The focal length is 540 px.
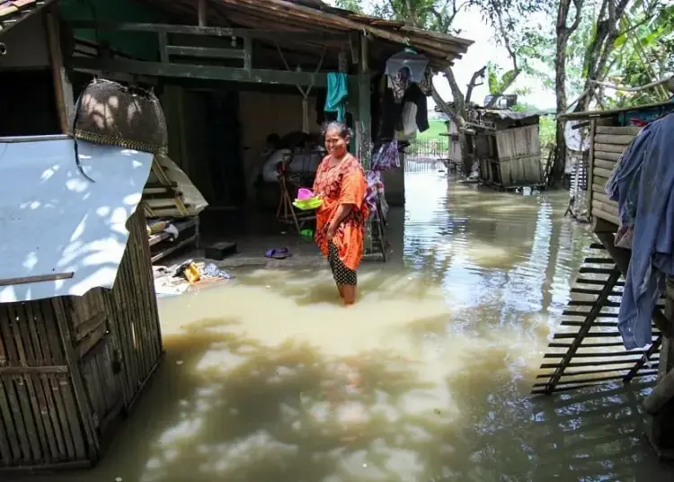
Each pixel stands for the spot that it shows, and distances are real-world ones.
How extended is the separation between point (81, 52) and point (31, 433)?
554cm

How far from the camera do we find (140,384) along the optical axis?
3.78 metres

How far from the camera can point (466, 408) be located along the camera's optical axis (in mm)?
3590

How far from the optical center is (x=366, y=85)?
6762mm

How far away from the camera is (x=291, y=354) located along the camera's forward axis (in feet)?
14.6

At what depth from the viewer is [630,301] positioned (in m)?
2.54

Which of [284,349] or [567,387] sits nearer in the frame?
[567,387]

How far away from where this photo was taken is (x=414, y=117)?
7902 millimetres

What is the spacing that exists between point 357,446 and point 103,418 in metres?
1.48

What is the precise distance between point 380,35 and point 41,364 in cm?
485

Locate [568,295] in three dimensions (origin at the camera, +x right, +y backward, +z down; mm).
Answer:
(2528, -5859, 594)

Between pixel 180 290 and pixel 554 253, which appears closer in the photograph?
pixel 180 290

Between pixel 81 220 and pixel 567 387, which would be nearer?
pixel 81 220

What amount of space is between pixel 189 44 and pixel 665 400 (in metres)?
8.19

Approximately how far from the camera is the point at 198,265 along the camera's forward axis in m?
6.69

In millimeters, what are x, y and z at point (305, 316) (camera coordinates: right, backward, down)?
(-315, -5297, 741)

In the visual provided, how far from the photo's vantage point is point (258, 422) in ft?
11.3

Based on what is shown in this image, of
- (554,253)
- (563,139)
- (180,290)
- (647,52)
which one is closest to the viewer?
(180,290)

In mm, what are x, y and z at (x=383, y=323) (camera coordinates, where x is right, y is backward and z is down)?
(440, -5094, 781)

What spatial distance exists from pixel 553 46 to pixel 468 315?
20.3m

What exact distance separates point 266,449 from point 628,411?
236cm

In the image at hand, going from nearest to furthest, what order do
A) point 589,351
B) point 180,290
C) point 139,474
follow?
point 139,474 < point 589,351 < point 180,290

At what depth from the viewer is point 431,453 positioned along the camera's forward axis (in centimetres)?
310
